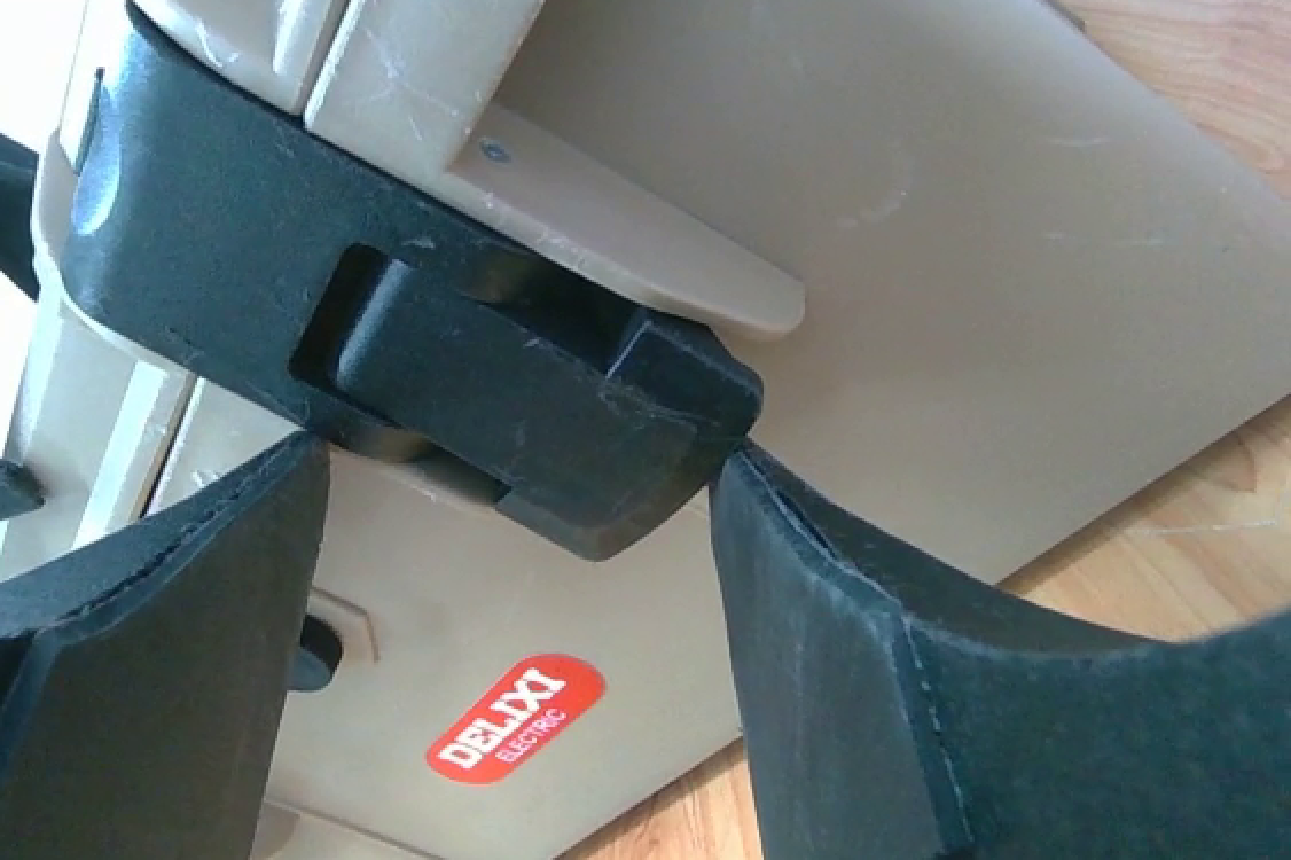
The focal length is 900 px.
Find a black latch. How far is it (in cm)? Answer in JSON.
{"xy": [235, 244], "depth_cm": 12.0}
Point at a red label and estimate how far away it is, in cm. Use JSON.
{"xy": [546, 691], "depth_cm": 22.1}
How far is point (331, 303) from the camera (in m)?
0.126
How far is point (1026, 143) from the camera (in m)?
0.133
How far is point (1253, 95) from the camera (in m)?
0.203
